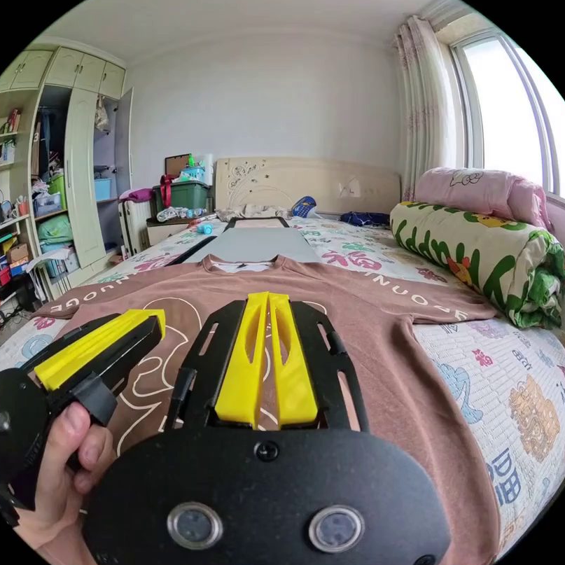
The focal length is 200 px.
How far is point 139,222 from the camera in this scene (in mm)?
2048

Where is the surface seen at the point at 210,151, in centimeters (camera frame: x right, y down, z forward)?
(-92.7, -176.6, 220.8)

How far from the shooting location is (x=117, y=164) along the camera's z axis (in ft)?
6.85

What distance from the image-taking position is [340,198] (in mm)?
2350

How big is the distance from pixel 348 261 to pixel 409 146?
6.977 ft

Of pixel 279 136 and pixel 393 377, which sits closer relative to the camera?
pixel 393 377

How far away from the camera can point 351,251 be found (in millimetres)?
955

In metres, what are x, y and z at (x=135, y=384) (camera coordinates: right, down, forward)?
(-0.210, 0.143, 0.207)

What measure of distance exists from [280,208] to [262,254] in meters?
1.60

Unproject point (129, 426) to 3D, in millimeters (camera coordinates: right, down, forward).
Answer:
(-184, 171, 151)

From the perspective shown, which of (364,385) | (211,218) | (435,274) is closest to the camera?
(364,385)

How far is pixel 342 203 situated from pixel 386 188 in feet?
2.27

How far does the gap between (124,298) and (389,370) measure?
0.63 meters

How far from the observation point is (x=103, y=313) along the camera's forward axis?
0.35 metres

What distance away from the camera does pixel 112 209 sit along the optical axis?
234.7 cm

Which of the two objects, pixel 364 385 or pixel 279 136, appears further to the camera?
pixel 279 136

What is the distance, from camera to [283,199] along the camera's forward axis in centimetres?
234.3

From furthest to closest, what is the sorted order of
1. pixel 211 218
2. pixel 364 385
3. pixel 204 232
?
pixel 211 218 > pixel 204 232 > pixel 364 385

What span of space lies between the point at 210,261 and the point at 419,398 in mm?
667

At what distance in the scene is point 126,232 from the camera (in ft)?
6.83

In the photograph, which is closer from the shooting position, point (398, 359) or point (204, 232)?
point (398, 359)

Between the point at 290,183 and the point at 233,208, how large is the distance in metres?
0.81

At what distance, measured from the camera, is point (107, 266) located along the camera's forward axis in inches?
85.61
